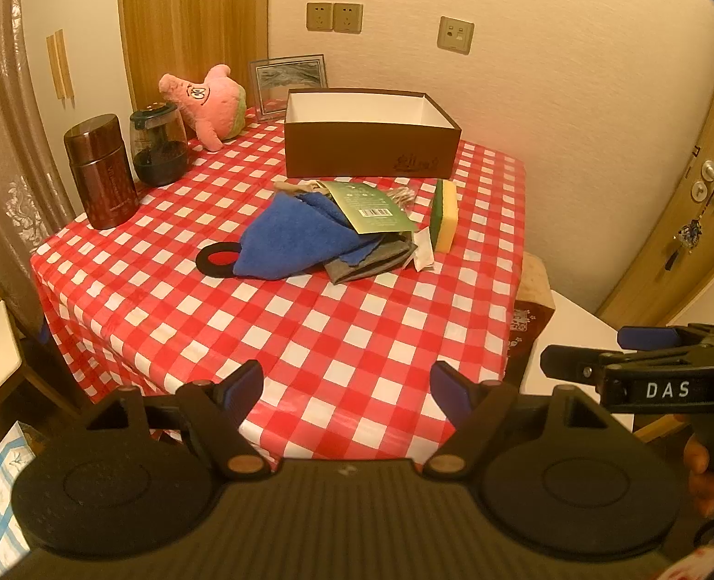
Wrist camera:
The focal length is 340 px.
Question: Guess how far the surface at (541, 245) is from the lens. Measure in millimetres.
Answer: 948 mm

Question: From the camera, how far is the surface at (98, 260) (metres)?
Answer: 0.449 m

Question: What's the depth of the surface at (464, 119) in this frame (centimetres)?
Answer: 80.6 cm

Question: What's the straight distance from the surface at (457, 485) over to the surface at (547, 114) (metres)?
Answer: 0.924 m

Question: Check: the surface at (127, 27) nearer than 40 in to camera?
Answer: Yes

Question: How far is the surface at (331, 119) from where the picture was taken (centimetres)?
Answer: 78.1 cm

